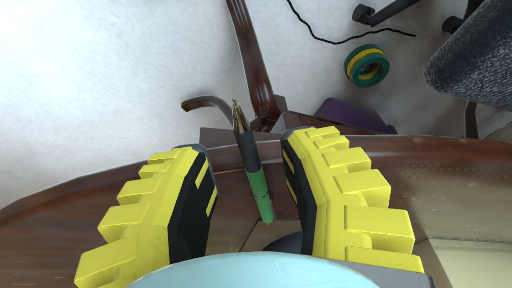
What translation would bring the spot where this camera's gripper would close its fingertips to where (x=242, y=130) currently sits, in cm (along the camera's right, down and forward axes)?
(-0.3, -2.1, -0.1)

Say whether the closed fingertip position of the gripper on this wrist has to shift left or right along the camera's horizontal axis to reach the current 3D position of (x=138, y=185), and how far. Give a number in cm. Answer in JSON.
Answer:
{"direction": "left", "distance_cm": 4.0}

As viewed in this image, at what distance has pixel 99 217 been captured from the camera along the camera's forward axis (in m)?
0.192

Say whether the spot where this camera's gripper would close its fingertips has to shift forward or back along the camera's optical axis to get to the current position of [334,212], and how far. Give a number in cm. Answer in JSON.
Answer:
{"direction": "back", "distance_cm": 4.7}

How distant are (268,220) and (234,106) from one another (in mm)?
120

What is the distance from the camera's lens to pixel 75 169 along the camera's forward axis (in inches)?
53.61

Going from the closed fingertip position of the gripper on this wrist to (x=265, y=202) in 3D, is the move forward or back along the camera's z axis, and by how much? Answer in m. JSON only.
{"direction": "forward", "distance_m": 0.057}

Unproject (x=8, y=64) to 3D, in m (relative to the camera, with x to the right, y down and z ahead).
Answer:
(-0.851, -0.273, 0.868)

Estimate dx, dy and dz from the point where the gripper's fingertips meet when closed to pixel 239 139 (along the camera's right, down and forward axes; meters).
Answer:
(-0.004, -0.017, 0.003)

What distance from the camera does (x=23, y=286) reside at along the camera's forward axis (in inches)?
12.88

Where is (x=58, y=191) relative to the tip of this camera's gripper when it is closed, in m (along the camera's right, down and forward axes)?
(-0.136, 0.019, 0.061)

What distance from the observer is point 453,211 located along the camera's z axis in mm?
247

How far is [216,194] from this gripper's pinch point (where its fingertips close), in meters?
0.021

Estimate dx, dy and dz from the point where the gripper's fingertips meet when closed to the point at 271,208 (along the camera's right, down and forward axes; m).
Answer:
(0.015, 0.032, 0.065)

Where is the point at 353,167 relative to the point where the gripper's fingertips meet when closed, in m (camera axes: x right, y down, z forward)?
(0.037, -0.007, -0.030)

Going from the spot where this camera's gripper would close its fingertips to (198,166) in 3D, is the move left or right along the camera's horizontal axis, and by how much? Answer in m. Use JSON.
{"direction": "left", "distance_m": 0.021}

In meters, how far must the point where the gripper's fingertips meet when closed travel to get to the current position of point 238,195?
0.070

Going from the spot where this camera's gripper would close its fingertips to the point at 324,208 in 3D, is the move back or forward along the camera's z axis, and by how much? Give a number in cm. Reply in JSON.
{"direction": "back", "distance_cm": 4.4}
